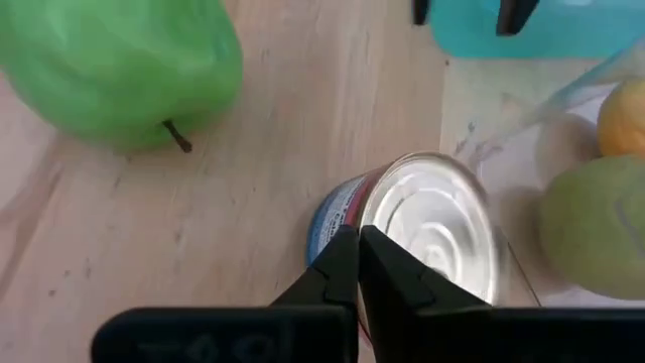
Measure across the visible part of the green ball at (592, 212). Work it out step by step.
True size: about 7.4 cm
Endpoints: (592, 161), (592, 290)
Size in the image = 290 - 161 = 129 px
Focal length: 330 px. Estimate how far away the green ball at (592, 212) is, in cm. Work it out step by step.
Distance from the camera = focal length * true size / size in the image = 330 * 7.4 / 129 = 18.9 cm
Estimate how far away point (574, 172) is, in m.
0.192
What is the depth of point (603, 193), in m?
0.172
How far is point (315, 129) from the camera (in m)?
0.190
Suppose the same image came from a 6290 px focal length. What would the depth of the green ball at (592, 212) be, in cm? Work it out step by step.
Distance from the camera = focal length * true size / size in the image = 6290 * 7.4 / 129 = 360.8 cm
